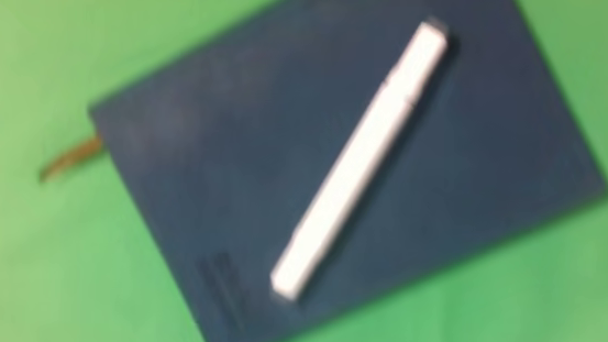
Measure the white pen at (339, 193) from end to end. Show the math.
Actual size ≈ 15.1 cm
Endpoints: (279, 295), (439, 27)
Size in pixels = sqrt((439 - 279)^2 + (295 - 27)^2) = 312 px
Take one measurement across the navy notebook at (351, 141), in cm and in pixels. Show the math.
Actual size ≈ 21.3 cm
Endpoints: (155, 240), (538, 48)
Size in pixels = sqrt((538 - 155)^2 + (240 - 48)^2) = 428 px
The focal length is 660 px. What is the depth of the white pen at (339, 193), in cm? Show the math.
Depth = focal length * actual size / size in pixels = 660 * 15.1 / 312 = 31.9 cm
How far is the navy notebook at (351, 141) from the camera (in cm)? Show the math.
Depth = focal length * actual size / size in pixels = 660 * 21.3 / 428 = 32.8 cm
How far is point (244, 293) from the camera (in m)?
0.34
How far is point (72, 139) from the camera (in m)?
0.37
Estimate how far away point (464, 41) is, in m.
0.30
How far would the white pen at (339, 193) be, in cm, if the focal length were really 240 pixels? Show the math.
Depth = focal length * actual size / size in pixels = 240 * 15.1 / 312 = 11.6 cm
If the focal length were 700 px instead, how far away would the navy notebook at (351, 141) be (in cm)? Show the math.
Depth = focal length * actual size / size in pixels = 700 * 21.3 / 428 = 34.8 cm
